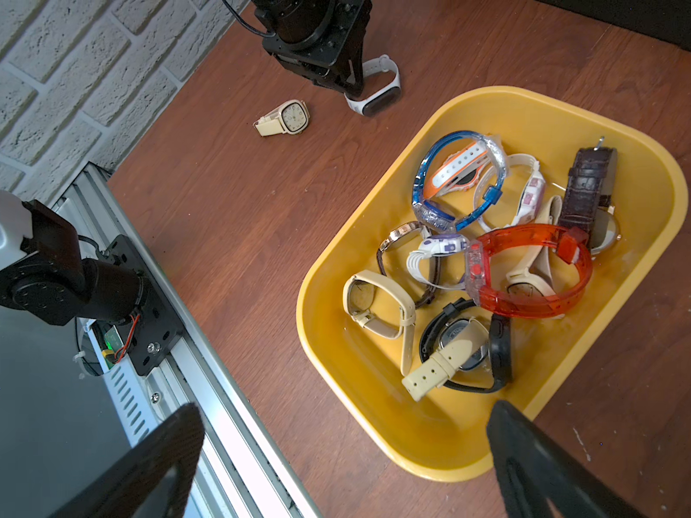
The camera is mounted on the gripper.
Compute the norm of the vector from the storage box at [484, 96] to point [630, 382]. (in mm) 215 mm or so.
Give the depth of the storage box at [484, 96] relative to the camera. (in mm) Close to 219 mm.
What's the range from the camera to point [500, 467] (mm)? I'd estimate 91 mm.
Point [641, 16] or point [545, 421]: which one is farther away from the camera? I'd go with point [641, 16].
